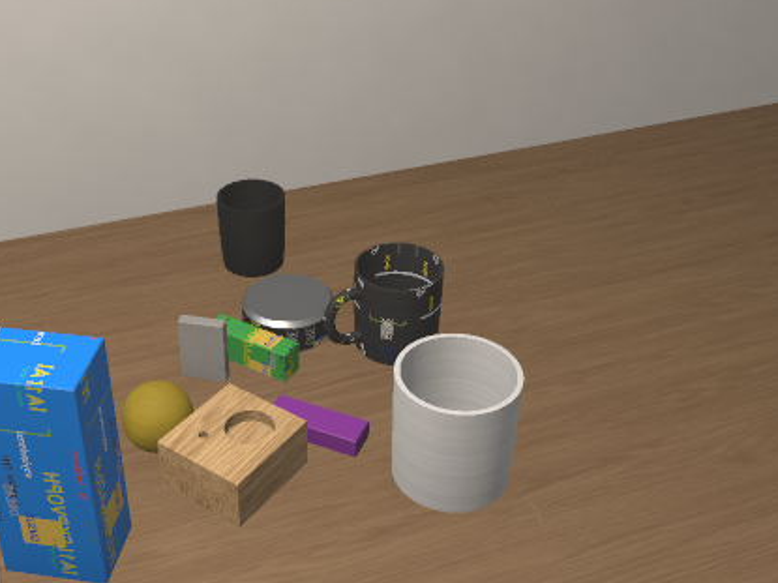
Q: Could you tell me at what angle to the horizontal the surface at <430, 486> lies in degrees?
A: 89
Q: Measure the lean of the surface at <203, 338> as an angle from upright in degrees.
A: 0
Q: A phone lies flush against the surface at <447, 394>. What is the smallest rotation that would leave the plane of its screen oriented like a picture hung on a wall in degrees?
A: 1
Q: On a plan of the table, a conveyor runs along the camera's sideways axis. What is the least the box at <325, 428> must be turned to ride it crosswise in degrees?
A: 69
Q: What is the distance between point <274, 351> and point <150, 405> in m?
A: 0.13
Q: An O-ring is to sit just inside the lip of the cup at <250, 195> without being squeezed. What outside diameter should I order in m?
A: 0.06
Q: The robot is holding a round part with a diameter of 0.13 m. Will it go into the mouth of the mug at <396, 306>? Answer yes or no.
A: no
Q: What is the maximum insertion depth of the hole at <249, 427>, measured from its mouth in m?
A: 0.01
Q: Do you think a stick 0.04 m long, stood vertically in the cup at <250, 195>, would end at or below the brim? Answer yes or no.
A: yes
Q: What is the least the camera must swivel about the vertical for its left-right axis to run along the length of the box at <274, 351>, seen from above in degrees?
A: 29
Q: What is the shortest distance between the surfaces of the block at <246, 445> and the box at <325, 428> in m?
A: 0.01
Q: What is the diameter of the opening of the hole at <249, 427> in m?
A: 0.04
